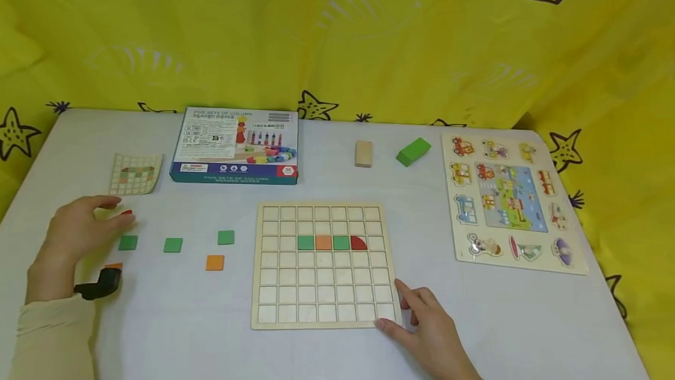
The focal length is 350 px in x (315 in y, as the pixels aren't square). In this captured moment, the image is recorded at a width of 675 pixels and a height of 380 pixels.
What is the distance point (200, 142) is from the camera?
2.059ft

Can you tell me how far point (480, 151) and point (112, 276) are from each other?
68.4 centimetres

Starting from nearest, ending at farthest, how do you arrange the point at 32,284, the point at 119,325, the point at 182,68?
the point at 32,284 < the point at 119,325 < the point at 182,68

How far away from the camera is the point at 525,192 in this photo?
27.39 inches

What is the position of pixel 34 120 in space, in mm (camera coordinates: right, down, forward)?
(-577, -145, 623)

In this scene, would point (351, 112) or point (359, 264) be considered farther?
point (351, 112)

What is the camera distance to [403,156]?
690 millimetres

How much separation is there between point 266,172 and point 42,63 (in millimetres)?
419

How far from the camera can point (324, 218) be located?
2.026ft

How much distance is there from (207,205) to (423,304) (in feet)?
1.258

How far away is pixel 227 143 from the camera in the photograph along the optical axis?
0.632 m

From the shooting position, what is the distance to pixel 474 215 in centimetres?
65.7

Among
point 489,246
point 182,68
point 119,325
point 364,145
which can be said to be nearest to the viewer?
point 119,325

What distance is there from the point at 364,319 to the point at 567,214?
0.432 meters

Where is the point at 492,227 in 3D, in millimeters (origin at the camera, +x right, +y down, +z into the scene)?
(268, 71, 651)

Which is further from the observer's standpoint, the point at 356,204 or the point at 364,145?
the point at 364,145

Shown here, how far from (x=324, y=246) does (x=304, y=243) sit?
0.110 ft

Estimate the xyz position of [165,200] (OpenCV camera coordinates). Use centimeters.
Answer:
(-29.8, 2.1, 59.5)

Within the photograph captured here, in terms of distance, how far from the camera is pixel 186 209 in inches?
23.30

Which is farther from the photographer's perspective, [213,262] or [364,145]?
[364,145]

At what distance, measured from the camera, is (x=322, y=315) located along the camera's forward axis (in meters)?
0.542

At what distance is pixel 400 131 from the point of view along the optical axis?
2.447ft

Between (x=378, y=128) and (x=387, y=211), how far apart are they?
20.9 centimetres
